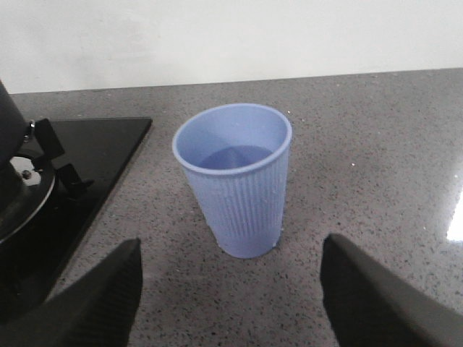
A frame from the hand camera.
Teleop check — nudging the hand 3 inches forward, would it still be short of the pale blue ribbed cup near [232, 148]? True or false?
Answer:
true
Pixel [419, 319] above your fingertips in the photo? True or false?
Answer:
false
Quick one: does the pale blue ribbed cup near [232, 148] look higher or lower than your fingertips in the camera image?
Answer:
higher
